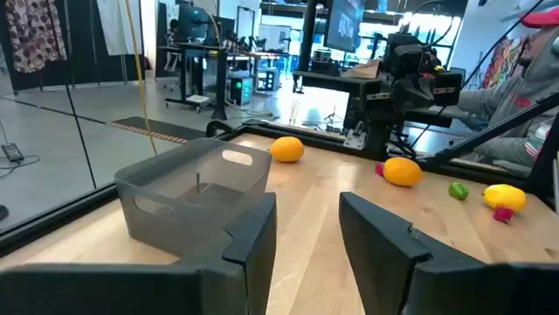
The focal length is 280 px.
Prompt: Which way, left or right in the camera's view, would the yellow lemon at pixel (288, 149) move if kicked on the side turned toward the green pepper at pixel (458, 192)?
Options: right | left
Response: left

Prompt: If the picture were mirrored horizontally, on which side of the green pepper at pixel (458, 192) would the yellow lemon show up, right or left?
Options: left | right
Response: right

